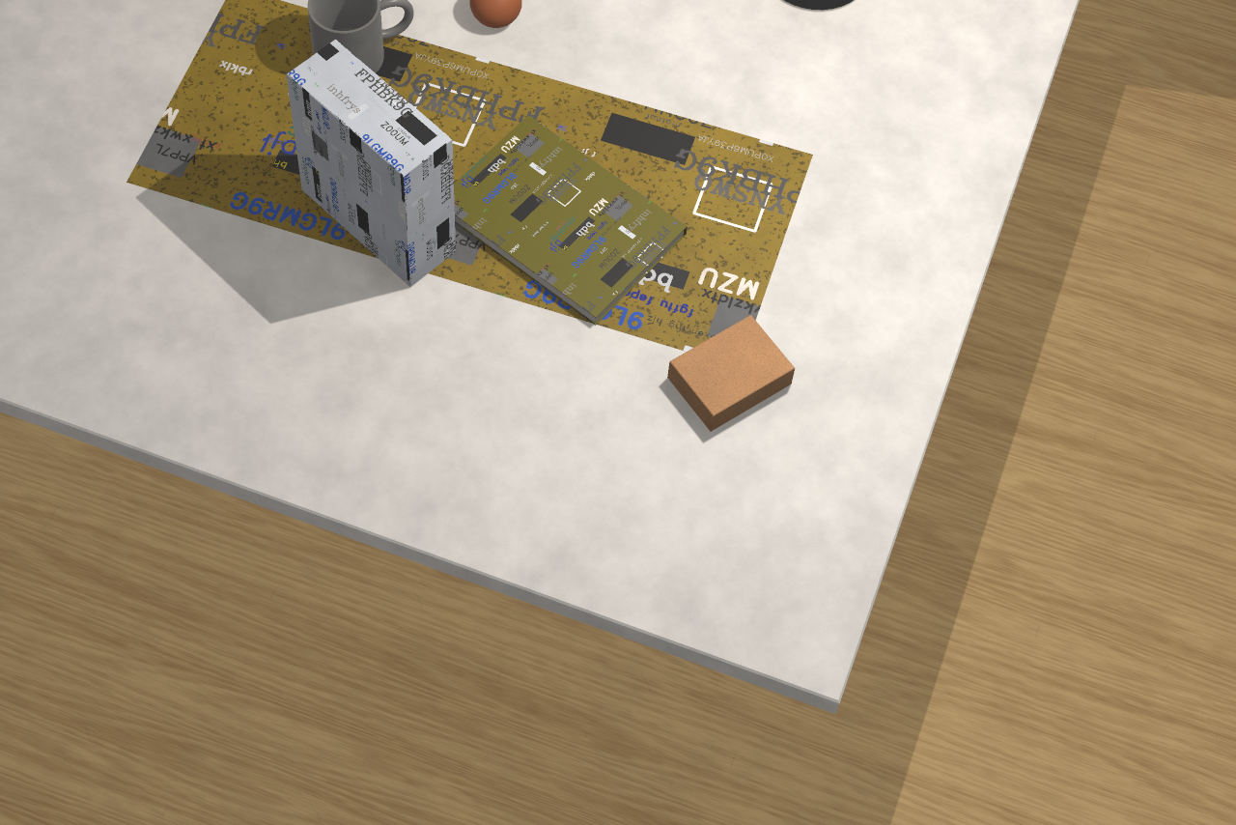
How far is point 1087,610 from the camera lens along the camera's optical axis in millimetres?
2884

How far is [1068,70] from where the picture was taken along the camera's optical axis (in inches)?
131.46

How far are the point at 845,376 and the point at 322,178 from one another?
1.837 feet

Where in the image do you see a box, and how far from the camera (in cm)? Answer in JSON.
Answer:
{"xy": [730, 373], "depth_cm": 209.2}

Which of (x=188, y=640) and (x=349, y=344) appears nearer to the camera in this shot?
(x=349, y=344)

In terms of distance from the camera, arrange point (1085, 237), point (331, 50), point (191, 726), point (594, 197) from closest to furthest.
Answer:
point (331, 50), point (594, 197), point (191, 726), point (1085, 237)

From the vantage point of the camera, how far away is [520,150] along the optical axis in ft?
7.324

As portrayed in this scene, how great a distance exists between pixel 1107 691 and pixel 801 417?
0.929 m

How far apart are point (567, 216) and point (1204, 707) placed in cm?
119.2

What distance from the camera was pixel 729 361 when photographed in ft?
6.885

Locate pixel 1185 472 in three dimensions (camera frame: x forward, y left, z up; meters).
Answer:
(2.996, -0.793, -0.084)

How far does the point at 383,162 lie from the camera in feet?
6.588

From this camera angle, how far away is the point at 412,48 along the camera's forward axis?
2310mm

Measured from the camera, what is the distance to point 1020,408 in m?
3.034

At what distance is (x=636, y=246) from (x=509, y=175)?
15.6 centimetres

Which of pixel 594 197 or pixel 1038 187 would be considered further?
pixel 1038 187

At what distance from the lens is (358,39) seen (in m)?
2.225

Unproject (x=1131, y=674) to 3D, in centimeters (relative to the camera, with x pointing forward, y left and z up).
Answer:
(284.1, -68.0, -34.7)
